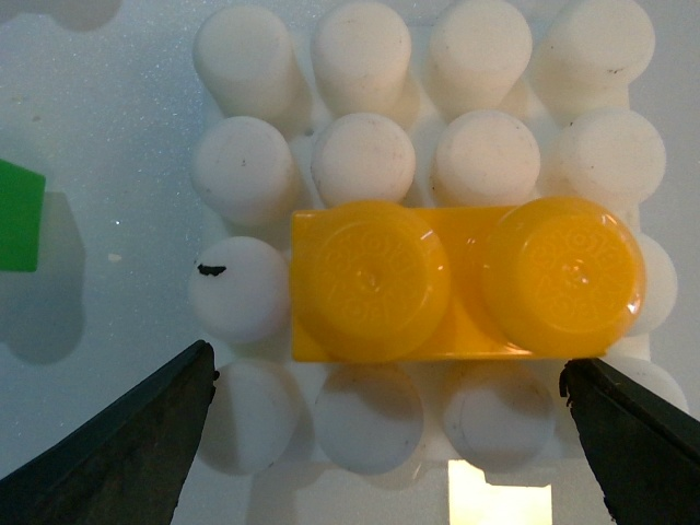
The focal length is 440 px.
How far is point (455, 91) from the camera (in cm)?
11.3
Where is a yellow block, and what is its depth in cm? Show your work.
Position in the image: (540, 278)
Edge pixels: (290, 283), (643, 275)
Apparent span = sqrt((643 - 290)**2 + (283 - 275)**2) = 353 px
Real span ~ 5.8 cm
Distance = focal length * real span / apparent span = 440 * 5.8 / 353 = 7.2 cm
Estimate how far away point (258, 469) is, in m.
0.10
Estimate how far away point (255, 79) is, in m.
0.11
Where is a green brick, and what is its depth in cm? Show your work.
Position in the image: (23, 186)
Edge pixels: (22, 168), (22, 270)
Apparent span = 270 - 168 = 102 px
Real span ~ 3.0 cm
Distance = focal length * real span / apparent span = 440 * 3.0 / 102 = 12.9 cm
